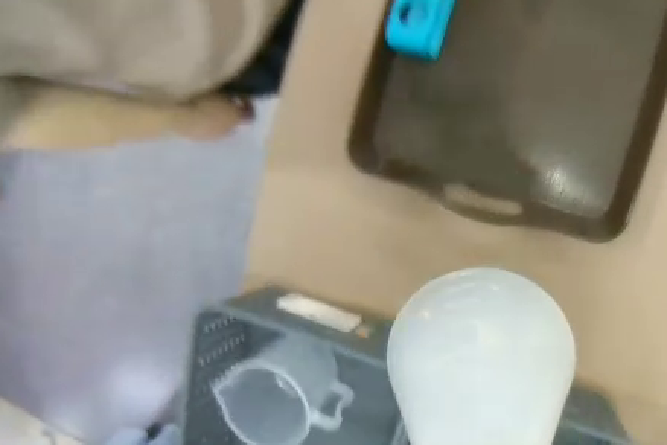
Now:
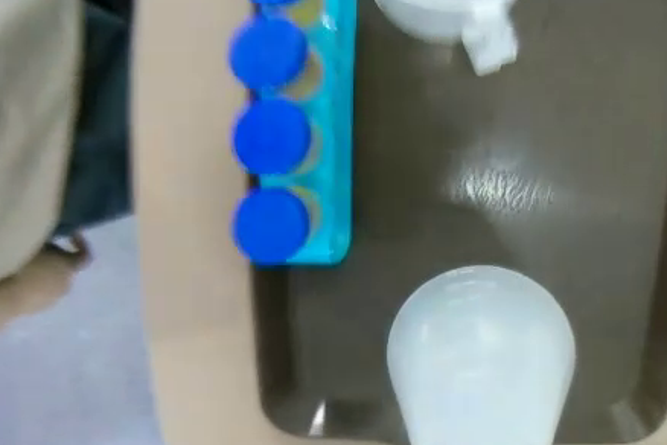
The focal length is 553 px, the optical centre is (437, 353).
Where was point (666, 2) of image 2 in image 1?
out of view
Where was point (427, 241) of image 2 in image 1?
[484, 68]
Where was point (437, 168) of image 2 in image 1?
[501, 26]
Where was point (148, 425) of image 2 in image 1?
[193, 301]
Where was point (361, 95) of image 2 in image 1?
out of view
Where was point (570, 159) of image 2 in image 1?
[586, 40]
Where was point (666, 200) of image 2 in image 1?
[647, 81]
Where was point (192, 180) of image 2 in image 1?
[347, 2]
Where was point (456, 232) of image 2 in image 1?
[504, 66]
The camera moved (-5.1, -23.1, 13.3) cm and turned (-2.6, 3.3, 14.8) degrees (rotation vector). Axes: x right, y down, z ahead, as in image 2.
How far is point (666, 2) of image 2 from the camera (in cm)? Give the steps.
Match in image 1: out of view, so can't triangulate
Depth ≈ 28.9 cm
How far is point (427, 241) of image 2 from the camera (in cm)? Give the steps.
Match in image 1: (484, 68)
Lens distortion: too large to triangulate
Depth ≈ 35.0 cm
